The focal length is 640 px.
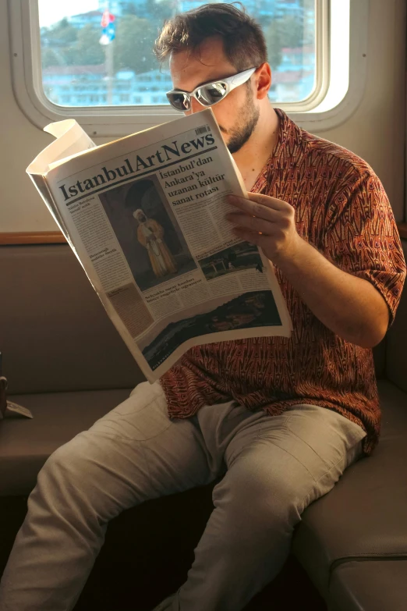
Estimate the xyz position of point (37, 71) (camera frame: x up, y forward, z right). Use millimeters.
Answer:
(835, 2297, -594)

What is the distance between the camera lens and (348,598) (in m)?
1.05

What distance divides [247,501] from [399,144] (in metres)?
1.70

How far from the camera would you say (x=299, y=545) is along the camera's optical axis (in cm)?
125

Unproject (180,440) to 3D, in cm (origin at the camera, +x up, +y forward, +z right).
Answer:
(-31, 149, -5)

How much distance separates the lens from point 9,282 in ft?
6.87

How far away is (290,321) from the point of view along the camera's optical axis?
4.25 feet

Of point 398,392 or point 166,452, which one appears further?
point 398,392

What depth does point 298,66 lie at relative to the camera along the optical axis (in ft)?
8.29

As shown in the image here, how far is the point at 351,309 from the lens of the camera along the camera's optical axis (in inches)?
50.8

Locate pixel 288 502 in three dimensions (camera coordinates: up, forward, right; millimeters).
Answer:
(-375, 1222, 162)

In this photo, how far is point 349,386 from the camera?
4.87 feet

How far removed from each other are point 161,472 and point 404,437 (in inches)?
24.9

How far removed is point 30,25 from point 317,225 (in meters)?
1.40

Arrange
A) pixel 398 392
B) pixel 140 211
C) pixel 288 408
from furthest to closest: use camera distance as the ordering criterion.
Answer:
pixel 398 392 → pixel 288 408 → pixel 140 211

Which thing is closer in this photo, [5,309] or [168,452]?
[168,452]

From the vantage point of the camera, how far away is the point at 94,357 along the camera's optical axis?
214cm

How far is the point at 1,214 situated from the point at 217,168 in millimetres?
1368

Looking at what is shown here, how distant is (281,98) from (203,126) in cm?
151

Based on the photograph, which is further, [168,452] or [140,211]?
[168,452]

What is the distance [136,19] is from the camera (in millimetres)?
2393

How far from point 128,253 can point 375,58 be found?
5.16 ft

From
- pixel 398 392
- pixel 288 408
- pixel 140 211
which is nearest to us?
pixel 140 211
